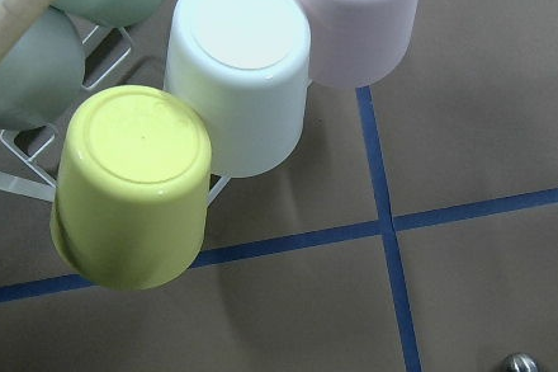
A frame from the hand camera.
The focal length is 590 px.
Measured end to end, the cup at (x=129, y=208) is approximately 0.098 meters.
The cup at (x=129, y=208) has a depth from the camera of 0.239 meters.
